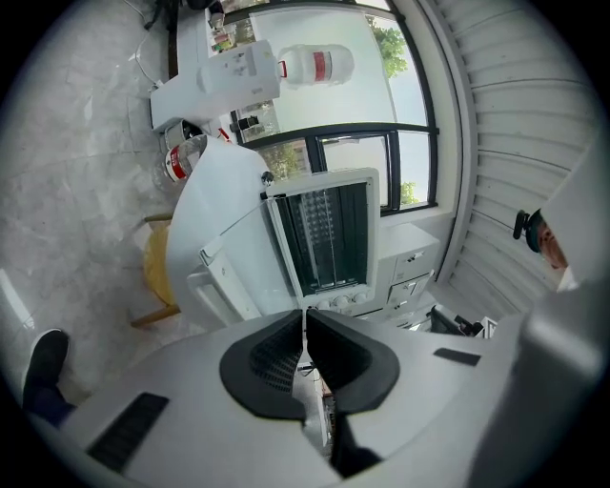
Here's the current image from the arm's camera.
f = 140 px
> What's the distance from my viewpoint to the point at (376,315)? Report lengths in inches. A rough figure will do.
Around 49 in.
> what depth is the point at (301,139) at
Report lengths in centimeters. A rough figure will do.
Around 121 cm.
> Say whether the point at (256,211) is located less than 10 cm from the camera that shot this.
No.
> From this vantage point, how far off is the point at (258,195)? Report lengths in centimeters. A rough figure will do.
Around 30 cm.
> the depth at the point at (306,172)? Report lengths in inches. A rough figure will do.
Around 54 in.
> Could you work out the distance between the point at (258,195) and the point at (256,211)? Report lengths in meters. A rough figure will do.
Around 0.05 m.
